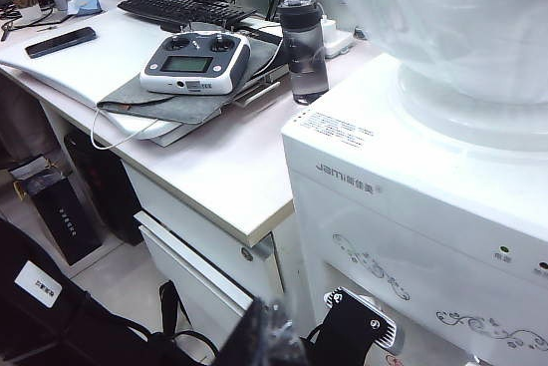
> Say whether the dispenser is less than 10 cm from the pincer tips. Answer yes or no.
No
